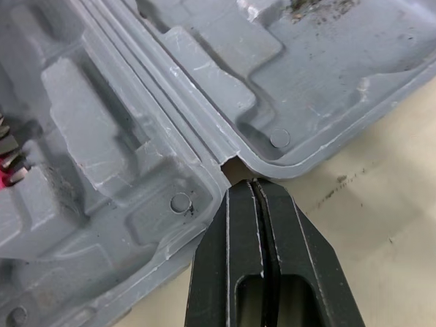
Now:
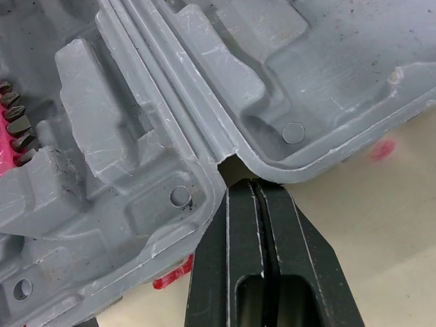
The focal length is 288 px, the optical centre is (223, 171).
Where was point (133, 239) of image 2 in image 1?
[136, 250]
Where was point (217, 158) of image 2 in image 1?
[219, 160]
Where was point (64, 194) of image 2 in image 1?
[63, 210]
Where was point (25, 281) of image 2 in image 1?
[19, 309]
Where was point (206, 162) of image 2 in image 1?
[210, 165]
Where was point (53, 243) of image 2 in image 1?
[49, 263]
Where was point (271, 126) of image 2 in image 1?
[260, 132]
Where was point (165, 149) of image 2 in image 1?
[164, 158]
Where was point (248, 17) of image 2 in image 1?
[229, 39]
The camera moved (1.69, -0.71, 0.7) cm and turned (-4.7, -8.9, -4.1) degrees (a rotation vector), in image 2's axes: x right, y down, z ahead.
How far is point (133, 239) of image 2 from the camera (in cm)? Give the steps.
In image 1: (136, 250)
Lens distortion: small
Corrected for the turn = (136, 250) rotated by (4.7, 8.9, 4.1) degrees = (180, 218)
Disparity in x = 180 - 133 = 47 px
Pixels from centre = 180 - 223 = -43 px
Depth = (focal length * move right - pixels from centre * move ahead) / disparity = (288 * 1.69 - (-43) * 0.7) / 47 = (486.72 - (-30.1)) / 47 = 516.82 / 47 = 11.0 cm
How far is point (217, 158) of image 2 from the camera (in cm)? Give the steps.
In image 1: (219, 160)
Lens distortion: small
Corrected for the turn = (219, 160) rotated by (4.7, 8.9, 4.1) degrees = (266, 137)
Disparity in x = 266 - 217 = 49 px
Pixels from centre = 266 - 223 = 43 px
Depth = (focal length * move right - pixels from centre * move ahead) / disparity = (288 * 1.69 - 43 * 0.7) / 49 = (486.72 - 30.1) / 49 = 456.62 / 49 = 9.3 cm
